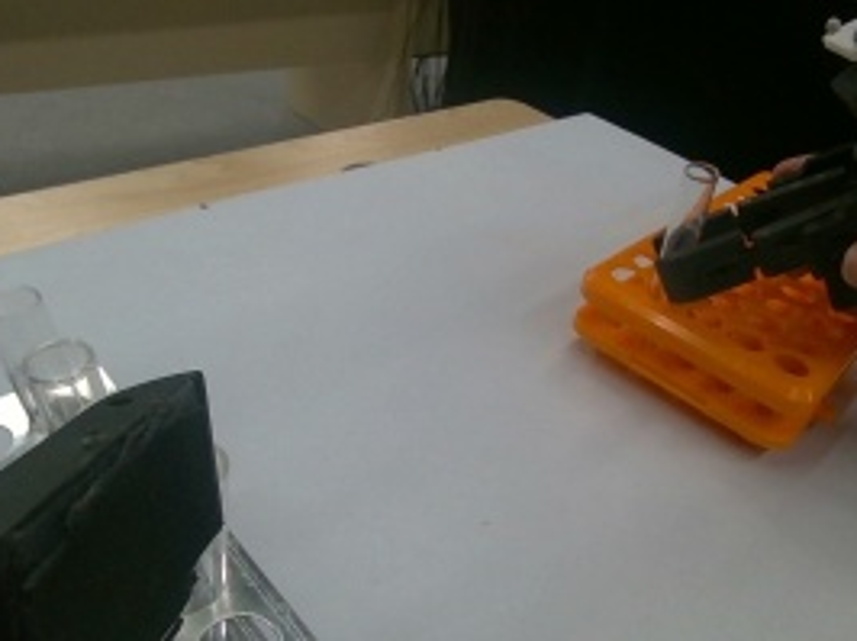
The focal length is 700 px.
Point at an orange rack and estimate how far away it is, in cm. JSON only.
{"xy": [749, 352], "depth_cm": 31.7}
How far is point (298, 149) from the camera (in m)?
0.563
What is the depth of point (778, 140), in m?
1.145
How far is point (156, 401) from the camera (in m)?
0.080
